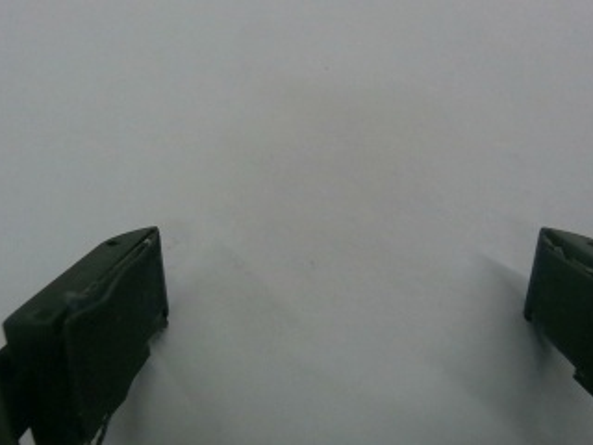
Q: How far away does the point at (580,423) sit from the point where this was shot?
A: 9 cm.
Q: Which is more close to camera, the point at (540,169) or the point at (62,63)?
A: The point at (540,169).
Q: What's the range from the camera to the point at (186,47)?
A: 15 cm.
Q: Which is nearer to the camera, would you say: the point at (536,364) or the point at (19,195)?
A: The point at (536,364).
